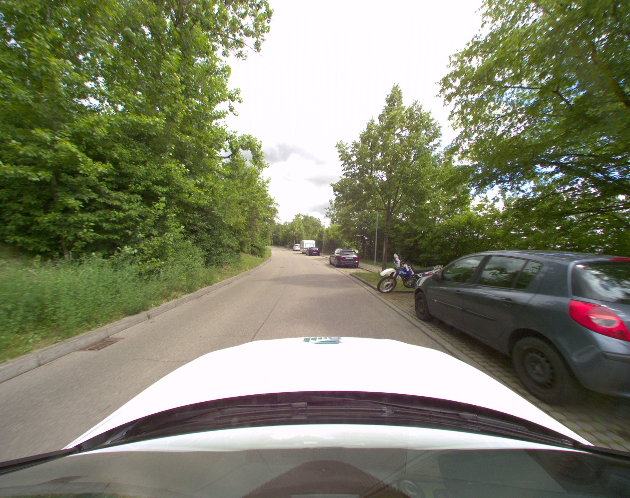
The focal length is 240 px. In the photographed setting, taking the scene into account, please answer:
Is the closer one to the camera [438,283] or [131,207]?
[438,283]

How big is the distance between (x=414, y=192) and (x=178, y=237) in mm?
9414

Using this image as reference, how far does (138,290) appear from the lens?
204 inches

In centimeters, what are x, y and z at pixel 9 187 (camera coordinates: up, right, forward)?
(122, -638, 486)

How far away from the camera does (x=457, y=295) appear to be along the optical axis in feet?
11.9

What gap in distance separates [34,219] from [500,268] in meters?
8.65

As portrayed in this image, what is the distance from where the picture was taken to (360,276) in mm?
11722

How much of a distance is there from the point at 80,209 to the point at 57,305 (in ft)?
6.69

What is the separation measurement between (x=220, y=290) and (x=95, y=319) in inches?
178

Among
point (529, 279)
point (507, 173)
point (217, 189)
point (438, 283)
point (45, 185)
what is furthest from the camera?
point (217, 189)

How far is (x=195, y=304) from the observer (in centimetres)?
657

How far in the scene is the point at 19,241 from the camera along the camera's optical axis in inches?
189

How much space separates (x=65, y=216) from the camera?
507cm

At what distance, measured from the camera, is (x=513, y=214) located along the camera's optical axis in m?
8.03

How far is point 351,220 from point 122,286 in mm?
24423

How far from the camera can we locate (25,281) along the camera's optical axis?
4.10 meters

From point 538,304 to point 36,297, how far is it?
6513mm

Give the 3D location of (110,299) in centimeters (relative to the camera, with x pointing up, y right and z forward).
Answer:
(-94, -380, 429)

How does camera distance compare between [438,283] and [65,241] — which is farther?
[65,241]

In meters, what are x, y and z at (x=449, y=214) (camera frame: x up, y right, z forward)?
(2.20, 8.74, 15.84)

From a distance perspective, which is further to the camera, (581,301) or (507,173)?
(507,173)

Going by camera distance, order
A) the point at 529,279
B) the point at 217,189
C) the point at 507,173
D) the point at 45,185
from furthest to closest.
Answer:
the point at 217,189 → the point at 507,173 → the point at 45,185 → the point at 529,279

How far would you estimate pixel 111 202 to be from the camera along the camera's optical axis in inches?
214
